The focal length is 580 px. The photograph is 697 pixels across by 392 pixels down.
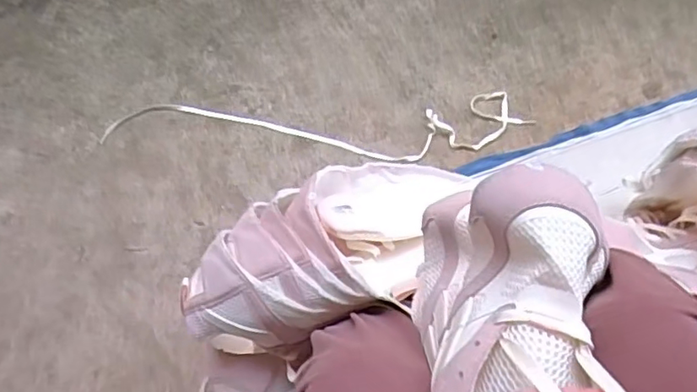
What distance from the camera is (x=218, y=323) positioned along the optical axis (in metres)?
0.503

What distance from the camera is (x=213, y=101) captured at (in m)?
1.017

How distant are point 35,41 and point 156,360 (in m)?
0.735

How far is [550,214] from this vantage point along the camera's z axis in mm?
306

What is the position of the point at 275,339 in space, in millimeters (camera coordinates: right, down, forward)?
(-65, 127, 519)

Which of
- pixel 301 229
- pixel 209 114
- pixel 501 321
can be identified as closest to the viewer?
pixel 501 321

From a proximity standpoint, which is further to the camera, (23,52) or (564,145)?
(23,52)

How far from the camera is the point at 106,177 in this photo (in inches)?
37.33

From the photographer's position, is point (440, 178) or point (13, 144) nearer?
point (440, 178)

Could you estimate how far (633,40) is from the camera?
1.012m

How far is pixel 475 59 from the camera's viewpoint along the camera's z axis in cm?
101.7

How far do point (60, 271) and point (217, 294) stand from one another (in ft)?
1.568

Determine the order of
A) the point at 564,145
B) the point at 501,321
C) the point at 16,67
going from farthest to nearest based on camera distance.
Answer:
the point at 16,67 > the point at 564,145 > the point at 501,321

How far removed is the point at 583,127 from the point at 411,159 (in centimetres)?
27.6

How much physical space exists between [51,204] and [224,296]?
573 mm

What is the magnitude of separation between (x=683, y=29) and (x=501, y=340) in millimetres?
952

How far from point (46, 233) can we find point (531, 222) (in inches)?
32.04

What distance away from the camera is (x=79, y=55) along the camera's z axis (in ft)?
3.670

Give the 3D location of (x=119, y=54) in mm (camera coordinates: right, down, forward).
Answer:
(-435, -269, 1108)

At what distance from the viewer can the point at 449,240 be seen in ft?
1.368

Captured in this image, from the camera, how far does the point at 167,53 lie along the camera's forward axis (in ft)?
3.576

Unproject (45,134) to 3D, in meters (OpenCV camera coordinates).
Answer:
(-0.526, -0.106, 1.014)
